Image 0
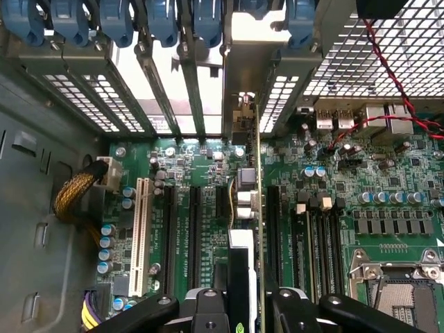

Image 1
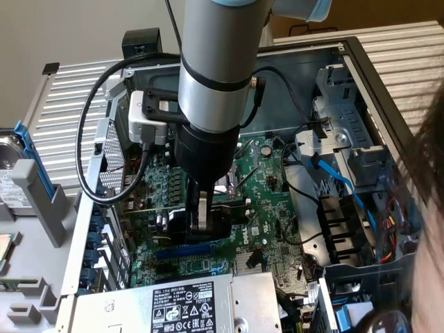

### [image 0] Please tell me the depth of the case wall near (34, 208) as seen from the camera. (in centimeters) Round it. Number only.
15

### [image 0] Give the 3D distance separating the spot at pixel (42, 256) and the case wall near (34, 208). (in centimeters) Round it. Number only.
3

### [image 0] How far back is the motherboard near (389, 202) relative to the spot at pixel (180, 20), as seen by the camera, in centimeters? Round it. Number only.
10

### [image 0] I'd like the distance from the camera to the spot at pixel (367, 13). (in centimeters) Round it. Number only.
11

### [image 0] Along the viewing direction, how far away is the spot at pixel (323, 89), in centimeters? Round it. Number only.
20

